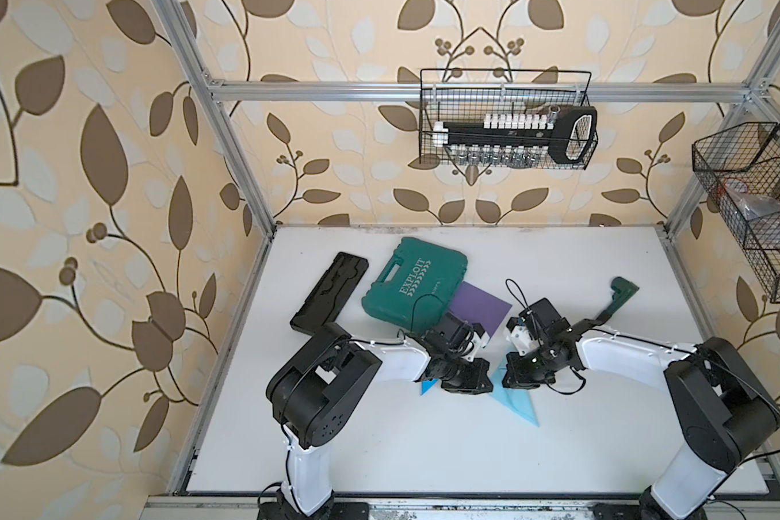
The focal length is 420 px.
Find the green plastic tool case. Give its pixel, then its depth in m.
(417, 287), 1.036 m
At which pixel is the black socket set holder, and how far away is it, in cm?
(565, 134), 85.6 cm
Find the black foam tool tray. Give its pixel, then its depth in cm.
(322, 308), 103.6 cm
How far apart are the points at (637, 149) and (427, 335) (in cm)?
73.2
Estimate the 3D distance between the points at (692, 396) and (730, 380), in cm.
4.9
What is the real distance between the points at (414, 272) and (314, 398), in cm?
58.4
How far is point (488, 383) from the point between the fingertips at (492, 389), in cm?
2.5
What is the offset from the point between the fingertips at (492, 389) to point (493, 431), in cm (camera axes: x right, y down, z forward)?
0.1, 8.6, -1.1
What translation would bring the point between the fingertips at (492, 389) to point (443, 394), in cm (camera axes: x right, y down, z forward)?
-10.4, 0.1, -3.5
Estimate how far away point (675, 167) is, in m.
1.102
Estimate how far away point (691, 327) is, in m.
1.024
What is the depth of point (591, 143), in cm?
86.8
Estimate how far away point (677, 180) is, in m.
1.142
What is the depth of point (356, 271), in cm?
110.1
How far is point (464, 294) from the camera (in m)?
1.094
